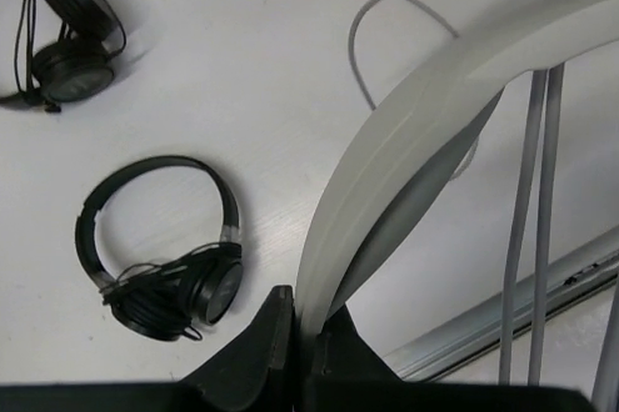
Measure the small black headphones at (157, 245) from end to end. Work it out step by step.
True span ≈ 17.2 cm
Opposite edges: (153, 158), (163, 340)
Span in the image = √((163 - 153)² + (340 - 158)²) = 182 px
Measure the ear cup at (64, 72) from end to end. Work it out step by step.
True span ≈ 6.3 cm
Opposite edges: (40, 82), (107, 55)
Span in the image = √((107 - 40)² + (82 - 55)²) = 72 px
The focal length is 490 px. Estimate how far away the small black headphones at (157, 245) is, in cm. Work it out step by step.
Distance from the camera = focal length · true span / span in the image = 490 · 17.2 / 182 = 46.3 cm
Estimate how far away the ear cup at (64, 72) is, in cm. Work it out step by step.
Distance from the camera = focal length · true span / span in the image = 490 · 6.3 / 72 = 42.9 cm
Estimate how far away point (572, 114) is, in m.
0.442
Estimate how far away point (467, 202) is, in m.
0.456
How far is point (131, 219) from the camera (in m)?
0.488
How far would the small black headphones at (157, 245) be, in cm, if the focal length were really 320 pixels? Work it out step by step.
Distance from the camera = focal length · true span / span in the image = 320 · 17.2 / 182 = 30.2 cm
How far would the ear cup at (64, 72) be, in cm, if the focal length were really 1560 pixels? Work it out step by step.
Distance from the camera = focal length · true span / span in the image = 1560 · 6.3 / 72 = 136.5 cm
